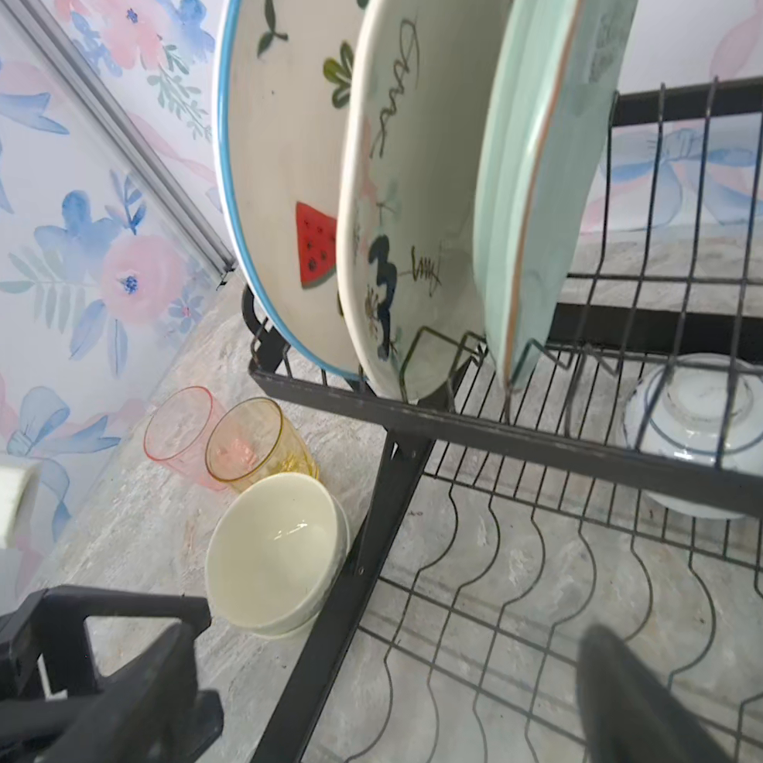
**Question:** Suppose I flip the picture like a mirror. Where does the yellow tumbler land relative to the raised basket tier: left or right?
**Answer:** Right.

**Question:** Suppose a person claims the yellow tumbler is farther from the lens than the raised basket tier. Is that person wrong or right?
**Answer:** Right.

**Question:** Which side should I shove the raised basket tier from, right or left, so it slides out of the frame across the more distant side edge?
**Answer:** Right.

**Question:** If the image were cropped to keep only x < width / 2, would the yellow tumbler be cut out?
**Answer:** No.

